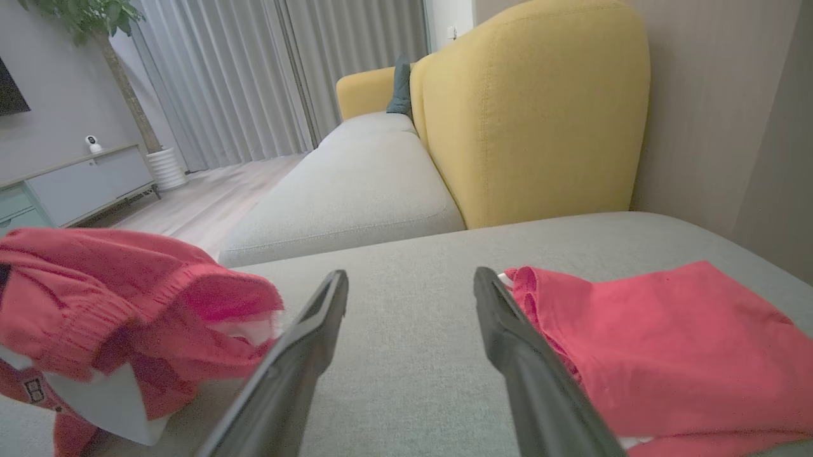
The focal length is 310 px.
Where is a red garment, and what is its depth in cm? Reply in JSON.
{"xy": [125, 310], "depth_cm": 14.8}
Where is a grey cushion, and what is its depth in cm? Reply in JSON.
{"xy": [410, 398], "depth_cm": 24.1}
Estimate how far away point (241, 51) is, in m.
3.20
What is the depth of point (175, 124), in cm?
350.9
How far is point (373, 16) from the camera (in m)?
3.15
